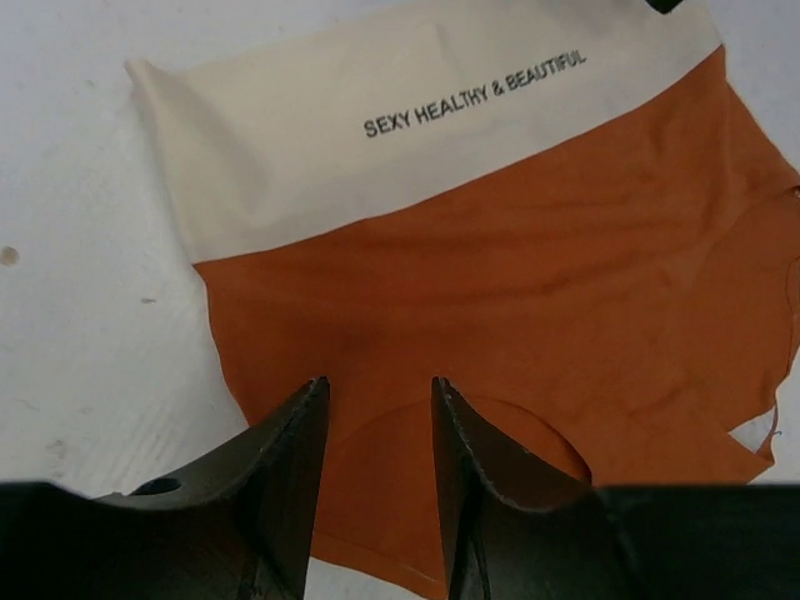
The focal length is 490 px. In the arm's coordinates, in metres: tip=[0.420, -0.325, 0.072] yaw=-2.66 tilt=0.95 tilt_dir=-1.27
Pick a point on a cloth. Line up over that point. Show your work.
Cloth: pixel (375, 390)
Spot straight below the gripper: (355, 374)
Gap right in the image ~ 0.009 m
Gap up in the image ~ -0.007 m
Image right, in the arm's axes = (cos(yaw), sin(yaw)) = (cos(-2.66), sin(-2.66)) = (-0.886, -0.463)
Image up, in the arm's axes = (-sin(yaw), cos(yaw)) = (0.463, -0.886)
Move = gap right * image right + gap up * image up = 0.009 * (-0.886, -0.463) + (-0.007) * (0.463, -0.886) = (-0.011, 0.002) m
Target = tip + move = (0.420, -0.325) + (-0.011, 0.002) = (0.409, -0.323) m
Distance to move = sqrt((-0.011)**2 + 0.002**2) = 0.011 m
Lined up before moving (within 0.02 m)? 0.011 < 0.02, so yes
